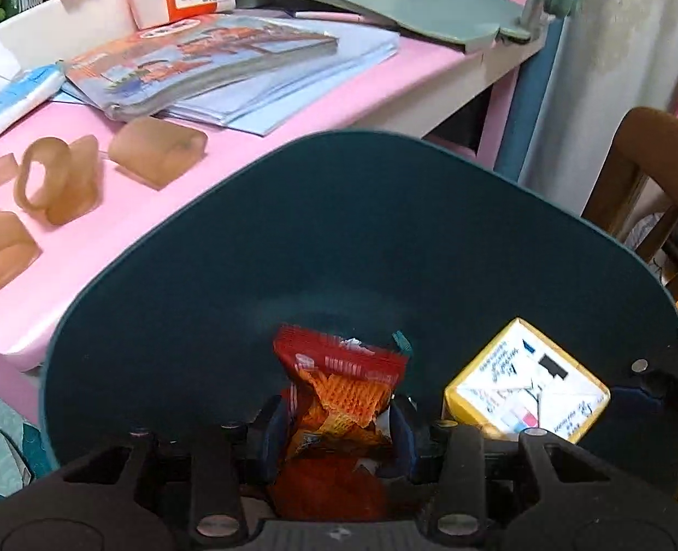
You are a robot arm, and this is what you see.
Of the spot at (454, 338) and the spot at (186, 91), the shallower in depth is the spot at (186, 91).
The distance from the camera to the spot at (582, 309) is 0.200 meters.
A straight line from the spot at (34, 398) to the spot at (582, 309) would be 0.337 meters long.
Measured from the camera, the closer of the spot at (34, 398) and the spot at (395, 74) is the spot at (34, 398).
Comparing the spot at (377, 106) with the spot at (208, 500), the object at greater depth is the spot at (377, 106).
